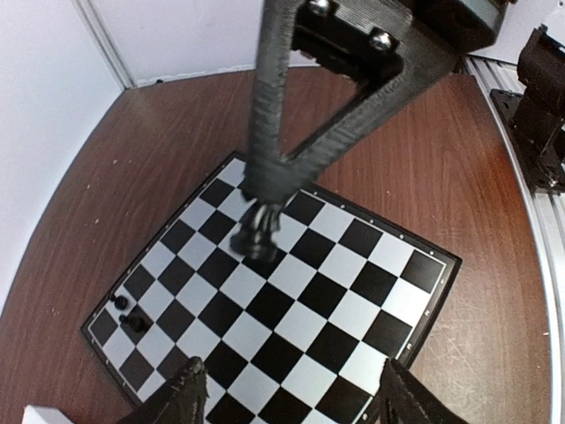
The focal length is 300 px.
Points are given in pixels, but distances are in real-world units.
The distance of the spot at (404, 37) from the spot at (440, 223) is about 24 cm.
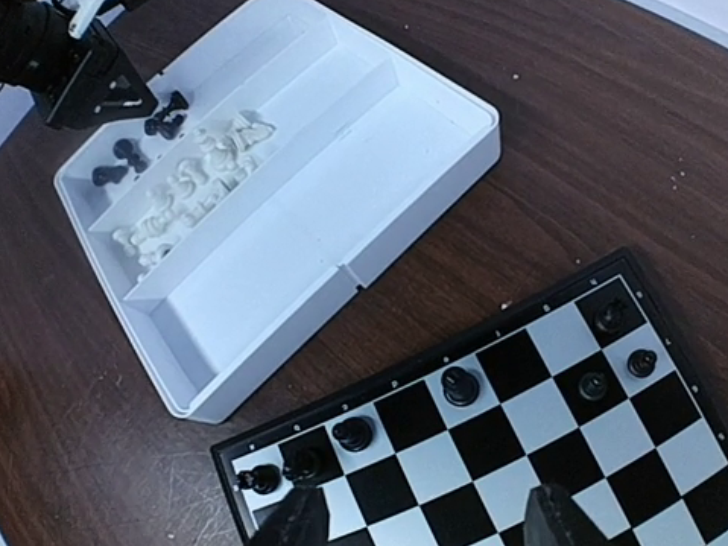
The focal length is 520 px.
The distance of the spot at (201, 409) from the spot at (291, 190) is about 17 cm.
